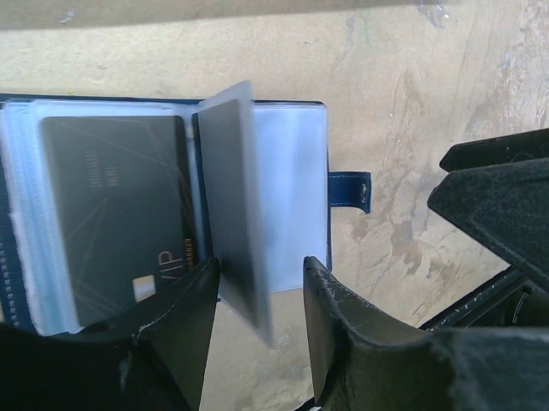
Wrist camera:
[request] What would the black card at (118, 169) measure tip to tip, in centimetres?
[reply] 7.5
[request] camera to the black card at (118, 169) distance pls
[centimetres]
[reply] 13.8
